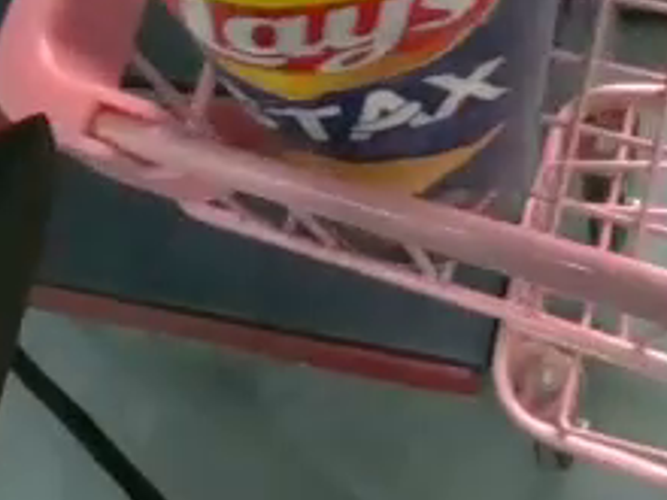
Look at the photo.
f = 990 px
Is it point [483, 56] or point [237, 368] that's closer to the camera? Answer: Point [483, 56]
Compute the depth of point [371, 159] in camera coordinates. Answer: Around 6.9 inches
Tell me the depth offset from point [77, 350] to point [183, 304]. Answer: Around -6.7 inches
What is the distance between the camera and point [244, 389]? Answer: Around 38.0 inches
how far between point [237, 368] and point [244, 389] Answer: Around 0.8 inches
